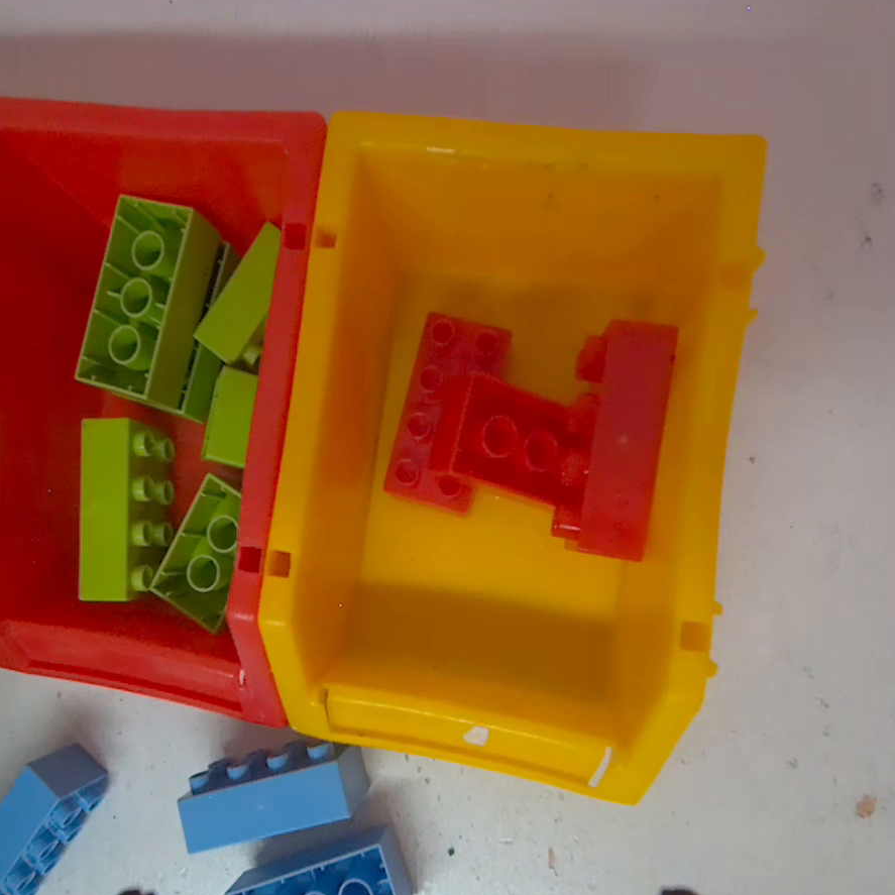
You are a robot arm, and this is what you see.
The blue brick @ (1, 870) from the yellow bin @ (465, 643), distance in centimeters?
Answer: about 19.6 cm
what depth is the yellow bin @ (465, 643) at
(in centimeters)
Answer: about 25.7 cm
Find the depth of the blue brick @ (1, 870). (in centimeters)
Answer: about 26.1 cm
